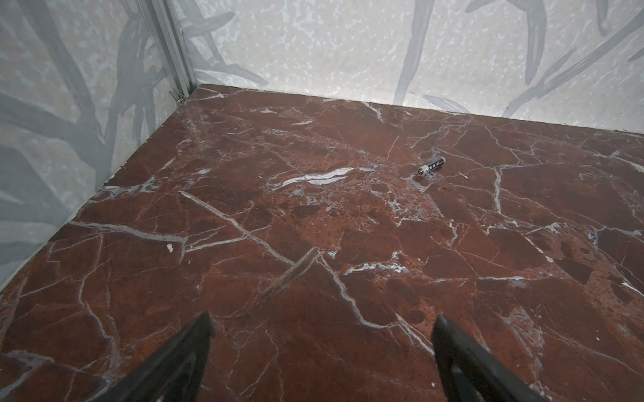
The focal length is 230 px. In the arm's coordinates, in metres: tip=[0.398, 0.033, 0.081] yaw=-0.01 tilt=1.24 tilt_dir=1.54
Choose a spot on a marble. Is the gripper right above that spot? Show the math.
Marble: at (271, 218)
Where the gripper would land: (312, 368)
Gap right in the picture ≈ -0.040 m
Gap up in the picture ≈ 0.112 m
Picture right, in the arm's axes = (cos(yaw), sin(yaw)) = (cos(-0.01), sin(-0.01)) = (1.000, -0.010)
Picture up, in the arm's axes = (-sin(yaw), cos(yaw)) = (0.010, 1.000)
Move = gap right × picture right + gap up × picture up = -0.040 × (1.000, -0.010) + 0.112 × (0.010, 1.000) = (-0.039, 0.112) m
Goal = tip + move = (0.398, 0.033) + (-0.039, 0.112) = (0.359, 0.145) m
Distance to move = √((-0.039)² + 0.112²) = 0.119 m
Lined up (within 0.02 m)? 0.119 ≥ 0.02, so no
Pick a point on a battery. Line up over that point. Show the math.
Battery: at (423, 171)
Where the gripper would land: (312, 368)
Gap right in the picture ≈ 0.130 m
Gap up in the picture ≈ 0.179 m
Picture right, in the arm's axes = (cos(yaw), sin(yaw)) = (cos(-0.01), sin(-0.01)) = (1.000, -0.010)
Picture up, in the arm's axes = (-sin(yaw), cos(yaw)) = (0.010, 1.000)
Move = gap right × picture right + gap up × picture up = 0.130 × (1.000, -0.010) + 0.179 × (0.010, 1.000) = (0.132, 0.178) m
Goal = tip + move = (0.398, 0.033) + (0.132, 0.178) = (0.530, 0.211) m
Distance to move = √(0.132² + 0.178²) = 0.222 m
Lined up before moving (within 0.02 m)? 0.222 ≥ 0.02, so no
